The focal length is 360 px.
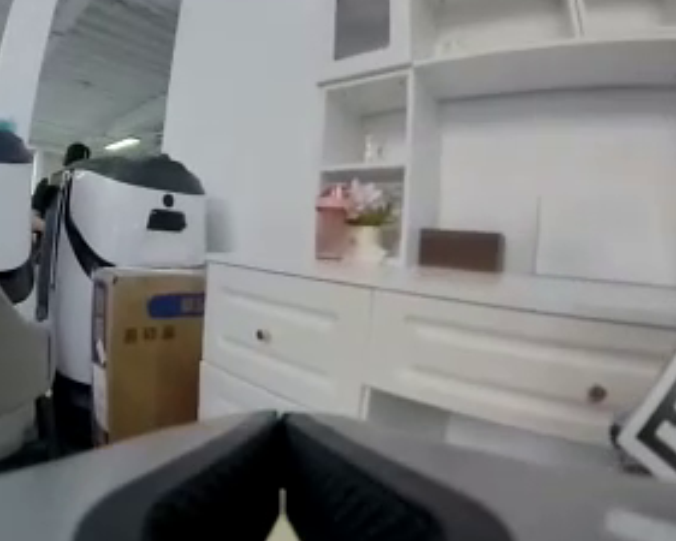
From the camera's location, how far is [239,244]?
151.4cm

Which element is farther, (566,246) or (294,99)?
(294,99)

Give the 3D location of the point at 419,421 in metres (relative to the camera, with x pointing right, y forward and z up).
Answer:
(0.185, 0.787, -0.335)

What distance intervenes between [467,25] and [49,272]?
5.604 feet

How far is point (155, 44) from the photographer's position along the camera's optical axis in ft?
8.39

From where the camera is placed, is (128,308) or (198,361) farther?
(198,361)

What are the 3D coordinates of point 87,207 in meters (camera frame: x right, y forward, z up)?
(-0.852, 1.044, 0.204)

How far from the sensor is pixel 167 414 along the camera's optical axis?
965 millimetres

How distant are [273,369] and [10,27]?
6.509 feet

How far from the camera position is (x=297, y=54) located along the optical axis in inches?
51.80

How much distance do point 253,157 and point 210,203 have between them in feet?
1.11

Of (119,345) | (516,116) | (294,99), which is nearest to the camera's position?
(119,345)

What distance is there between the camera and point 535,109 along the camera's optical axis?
0.92 m

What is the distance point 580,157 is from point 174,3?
7.888ft

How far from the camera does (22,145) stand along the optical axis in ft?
2.47

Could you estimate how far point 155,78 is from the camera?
3.23 metres

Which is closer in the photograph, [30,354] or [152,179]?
[30,354]

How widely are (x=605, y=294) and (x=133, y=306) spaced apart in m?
0.99

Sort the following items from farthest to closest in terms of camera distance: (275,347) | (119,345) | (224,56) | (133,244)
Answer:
1. (224,56)
2. (133,244)
3. (119,345)
4. (275,347)

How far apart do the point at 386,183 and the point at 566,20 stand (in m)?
0.72

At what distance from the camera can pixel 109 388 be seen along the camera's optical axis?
2.690ft

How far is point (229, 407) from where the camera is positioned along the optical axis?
27.41 inches

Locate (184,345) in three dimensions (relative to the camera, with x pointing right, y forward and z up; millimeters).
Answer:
(-438, 981, -224)
